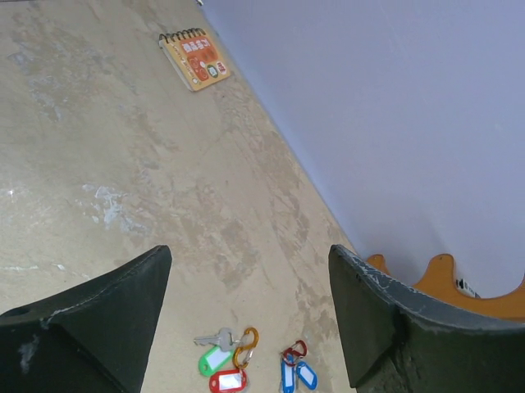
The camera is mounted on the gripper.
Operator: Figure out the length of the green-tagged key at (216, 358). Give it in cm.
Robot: Around 3.3 cm
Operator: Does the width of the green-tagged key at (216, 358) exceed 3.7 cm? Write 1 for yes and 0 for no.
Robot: 0
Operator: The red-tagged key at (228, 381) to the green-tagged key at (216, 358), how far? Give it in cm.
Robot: Around 2.9 cm
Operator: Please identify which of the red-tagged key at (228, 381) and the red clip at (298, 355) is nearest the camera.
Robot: The red-tagged key
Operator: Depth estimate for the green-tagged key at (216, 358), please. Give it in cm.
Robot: Around 35.1 cm
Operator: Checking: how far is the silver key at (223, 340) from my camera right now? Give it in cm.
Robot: Around 36.5 cm
